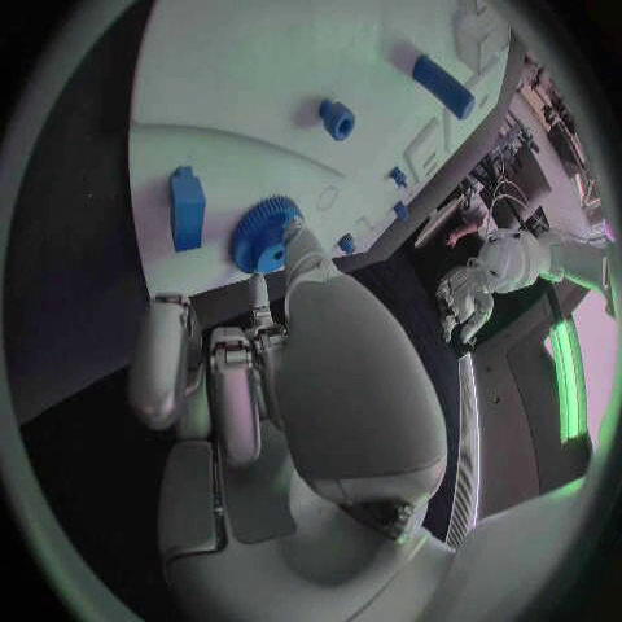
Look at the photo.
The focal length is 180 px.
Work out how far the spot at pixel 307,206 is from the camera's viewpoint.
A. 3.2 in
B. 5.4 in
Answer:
B.
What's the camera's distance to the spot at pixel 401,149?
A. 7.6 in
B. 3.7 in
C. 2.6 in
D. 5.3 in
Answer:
D.
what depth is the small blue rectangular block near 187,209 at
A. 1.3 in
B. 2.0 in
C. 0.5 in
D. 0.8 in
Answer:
B.
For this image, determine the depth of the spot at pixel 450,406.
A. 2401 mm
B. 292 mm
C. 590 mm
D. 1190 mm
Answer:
D.
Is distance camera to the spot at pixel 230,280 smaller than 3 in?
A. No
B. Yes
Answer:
A.
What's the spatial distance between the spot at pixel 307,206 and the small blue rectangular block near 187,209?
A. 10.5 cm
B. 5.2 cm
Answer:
A.
